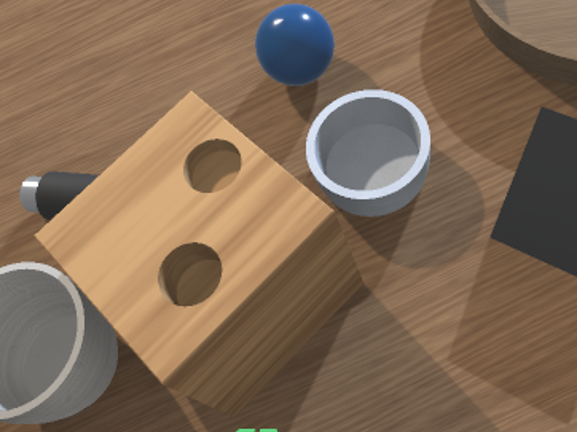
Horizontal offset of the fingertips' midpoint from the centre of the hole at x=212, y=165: 11.9 cm
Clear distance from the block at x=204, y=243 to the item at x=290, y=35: 5.0 cm
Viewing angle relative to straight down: 28°
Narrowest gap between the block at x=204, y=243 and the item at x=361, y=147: 1.7 cm
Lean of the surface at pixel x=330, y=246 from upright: 0°
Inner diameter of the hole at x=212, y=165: 2.3 cm
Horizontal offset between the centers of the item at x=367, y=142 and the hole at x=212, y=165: 6.3 cm
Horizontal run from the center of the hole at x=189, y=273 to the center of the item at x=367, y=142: 9.7 cm
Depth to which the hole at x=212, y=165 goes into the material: 0.9 cm
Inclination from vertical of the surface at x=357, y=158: 90°
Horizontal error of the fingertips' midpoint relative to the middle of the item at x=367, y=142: 14.5 cm
